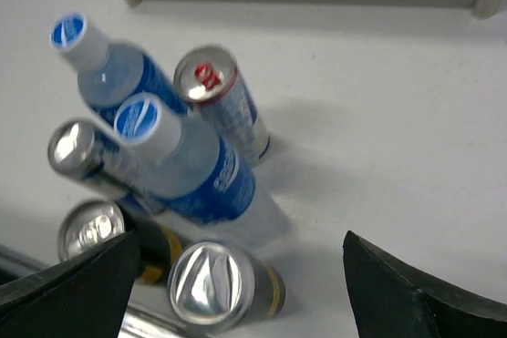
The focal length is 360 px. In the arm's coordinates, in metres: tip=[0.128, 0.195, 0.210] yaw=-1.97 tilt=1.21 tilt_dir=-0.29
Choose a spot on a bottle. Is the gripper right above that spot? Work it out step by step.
Bottle: pixel (113, 69)
Going straight down, the gripper lands at: (310, 286)
Error right in the picture ≈ -0.106 m
Error up in the picture ≈ 0.135 m
Picture right, in the arm's axes = (cos(yaw), sin(yaw)) = (cos(-1.97), sin(-1.97)) = (-0.389, -0.921)
Picture up, in the arm's axes = (-sin(yaw), cos(yaw)) = (0.921, -0.389)
Move = error right × picture right + error up × picture up = -0.106 × (-0.389, -0.921) + 0.135 × (0.921, -0.389) = (0.166, 0.045) m
New position = tip + move = (0.128, 0.195) + (0.166, 0.045) = (0.294, 0.240) m
Distance to move = √(0.166² + 0.045²) = 0.172 m
Lined up (within 0.02 m)? 0.172 ≥ 0.02, so no
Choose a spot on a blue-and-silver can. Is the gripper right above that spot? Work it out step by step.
Blue-and-silver can: pixel (83, 155)
Going straight down, the gripper lands at: (310, 286)
Error right in the picture ≈ -0.157 m
Error up in the picture ≈ 0.094 m
Picture right, in the arm's axes = (cos(yaw), sin(yaw)) = (cos(-1.97), sin(-1.97)) = (-0.389, -0.921)
Picture up, in the arm's axes = (-sin(yaw), cos(yaw)) = (0.921, -0.389)
Move = error right × picture right + error up × picture up = -0.157 × (-0.389, -0.921) + 0.094 × (0.921, -0.389) = (0.148, 0.108) m
New position = tip + move = (0.128, 0.195) + (0.148, 0.108) = (0.276, 0.303) m
Distance to move = √(0.148² + 0.108²) = 0.183 m
Lined up (within 0.02 m)? 0.183 ≥ 0.02, so no
